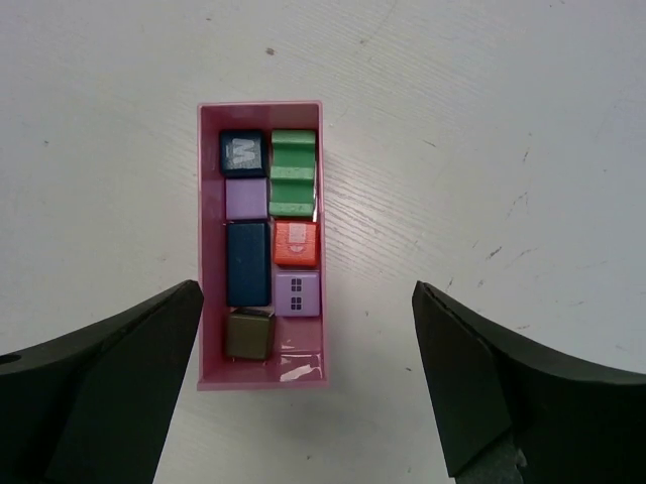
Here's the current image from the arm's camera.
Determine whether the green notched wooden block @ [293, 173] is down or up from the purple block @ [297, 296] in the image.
up
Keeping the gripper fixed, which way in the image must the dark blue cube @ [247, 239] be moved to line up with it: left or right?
right
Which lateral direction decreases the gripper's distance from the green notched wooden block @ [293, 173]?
left
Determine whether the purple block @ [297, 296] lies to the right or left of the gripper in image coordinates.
left
